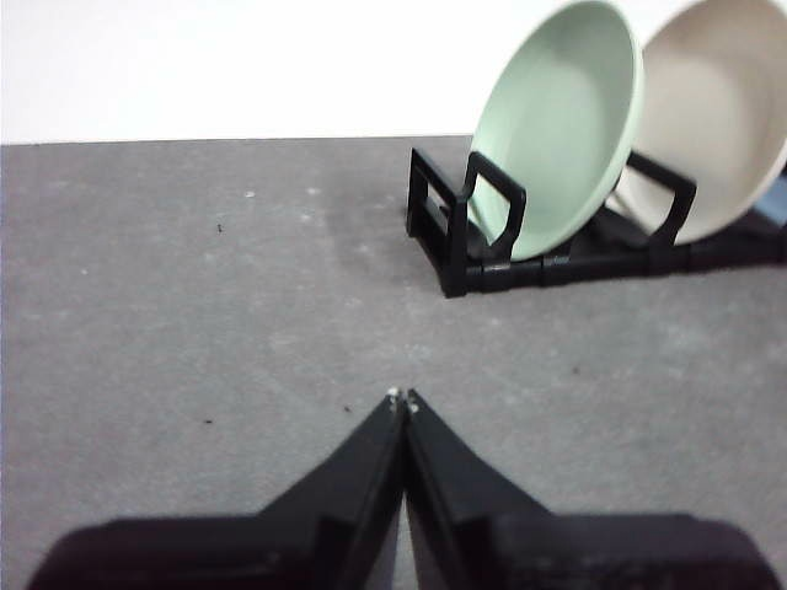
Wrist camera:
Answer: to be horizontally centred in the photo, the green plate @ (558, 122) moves left.
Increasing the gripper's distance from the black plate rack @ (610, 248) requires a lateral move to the left.
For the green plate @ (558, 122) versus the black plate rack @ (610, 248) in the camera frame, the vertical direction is up.
